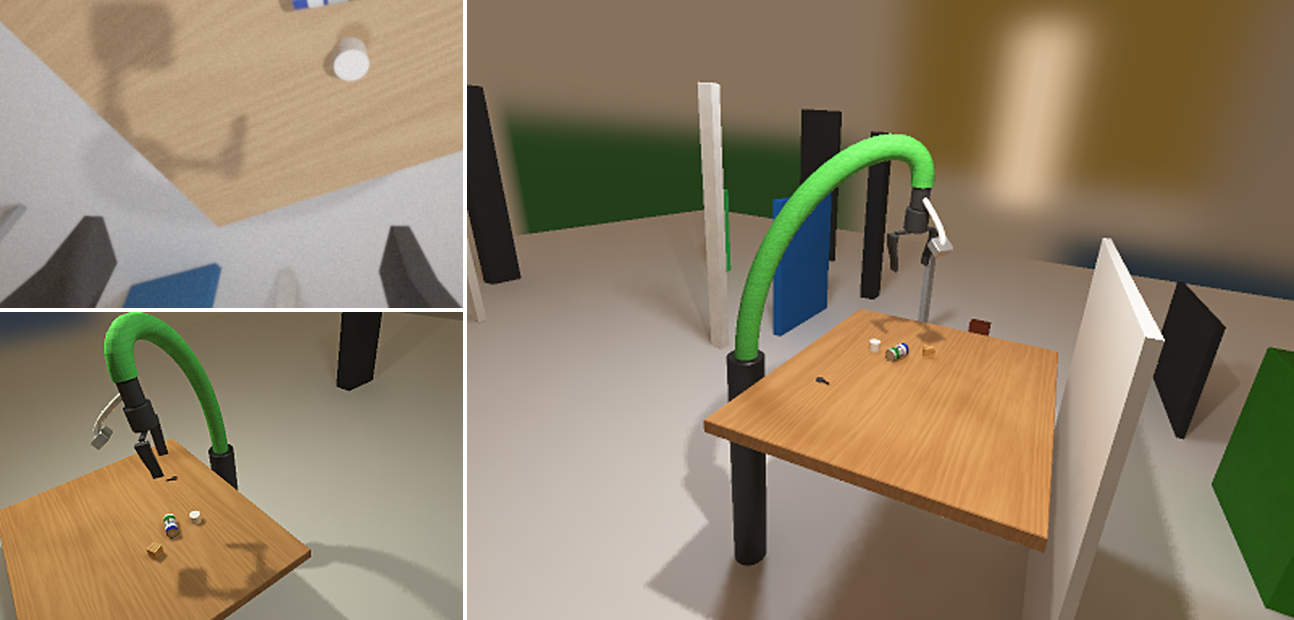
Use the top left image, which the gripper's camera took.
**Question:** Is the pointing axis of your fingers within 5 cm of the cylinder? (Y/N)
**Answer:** N

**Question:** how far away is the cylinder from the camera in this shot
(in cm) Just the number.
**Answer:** 30.3

